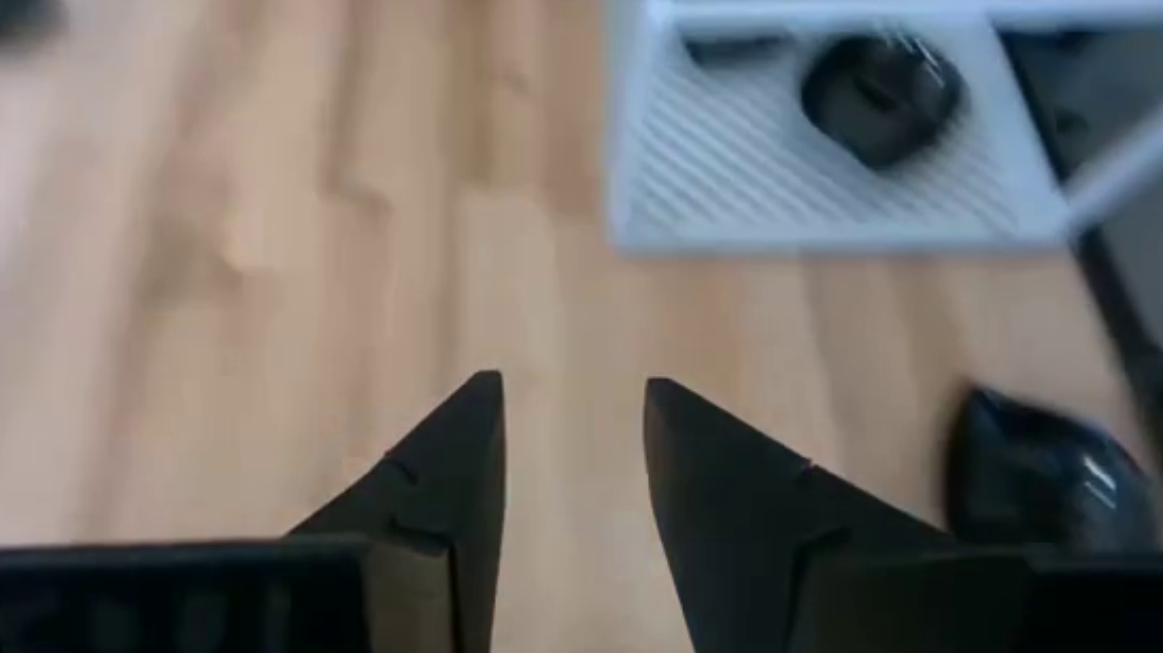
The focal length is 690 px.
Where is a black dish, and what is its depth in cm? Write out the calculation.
Pixel: (883, 88)
Edge pixels: (827, 51), (938, 137)
Size in the image = √((938 − 827)² + (137 − 51)²) = 140 px
Actual size ≈ 7.4 cm
Depth = focal length × actual size ÷ size in the image = 690 × 7.4 ÷ 140 = 36.5 cm
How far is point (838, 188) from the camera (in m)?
0.377
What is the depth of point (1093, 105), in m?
0.380
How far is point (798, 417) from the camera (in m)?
0.323
